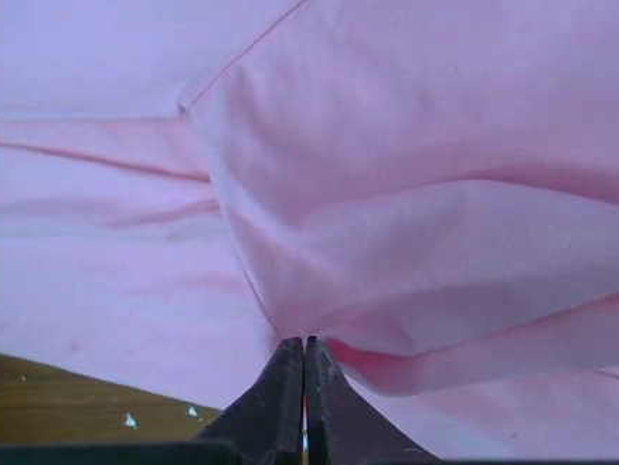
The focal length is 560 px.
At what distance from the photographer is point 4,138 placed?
265 mm

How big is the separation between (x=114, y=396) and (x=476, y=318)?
206mm

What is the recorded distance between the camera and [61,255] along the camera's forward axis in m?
0.273

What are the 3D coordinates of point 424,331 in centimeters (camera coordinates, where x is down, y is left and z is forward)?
(3.3, -3.8, 18.3)

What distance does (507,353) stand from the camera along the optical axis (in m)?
0.179

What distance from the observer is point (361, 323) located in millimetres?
189

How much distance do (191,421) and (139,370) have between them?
0.122 ft

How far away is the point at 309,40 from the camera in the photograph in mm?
189

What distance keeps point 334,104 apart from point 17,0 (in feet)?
0.483

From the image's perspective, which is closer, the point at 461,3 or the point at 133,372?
the point at 461,3

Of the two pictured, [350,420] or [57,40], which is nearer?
[350,420]

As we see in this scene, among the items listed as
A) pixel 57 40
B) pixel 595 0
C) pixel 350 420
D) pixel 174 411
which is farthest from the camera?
pixel 174 411

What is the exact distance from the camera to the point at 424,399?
20.4 centimetres

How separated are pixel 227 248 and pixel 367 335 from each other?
0.239ft

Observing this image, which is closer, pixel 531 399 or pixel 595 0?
pixel 595 0

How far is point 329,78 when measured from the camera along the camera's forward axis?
0.622ft

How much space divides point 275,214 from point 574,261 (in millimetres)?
99

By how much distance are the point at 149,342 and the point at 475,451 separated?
15.7 cm

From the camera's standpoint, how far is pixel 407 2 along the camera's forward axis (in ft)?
0.563

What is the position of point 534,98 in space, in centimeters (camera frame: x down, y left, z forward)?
(-3.9, -6.6, 16.6)

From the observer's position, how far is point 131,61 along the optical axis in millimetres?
223

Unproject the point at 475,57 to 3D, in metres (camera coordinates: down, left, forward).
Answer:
(-0.051, -0.049, 0.168)

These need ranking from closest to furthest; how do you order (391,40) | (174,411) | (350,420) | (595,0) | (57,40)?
(350,420), (595,0), (391,40), (57,40), (174,411)
